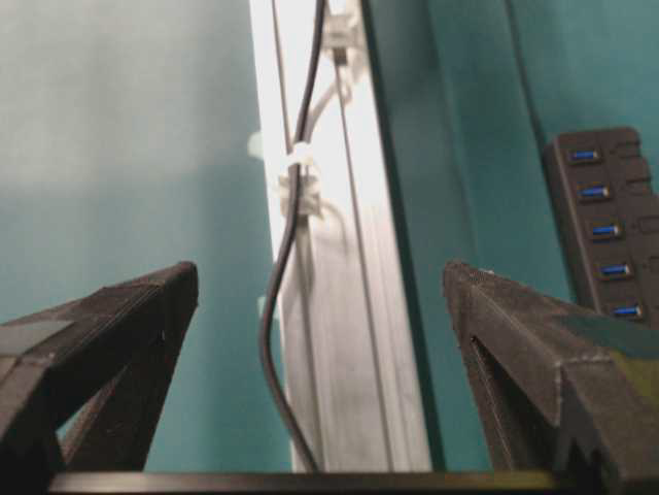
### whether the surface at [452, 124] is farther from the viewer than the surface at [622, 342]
Yes.

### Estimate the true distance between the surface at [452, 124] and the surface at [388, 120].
0.036 m.

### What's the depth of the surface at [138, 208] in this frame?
0.361 m.

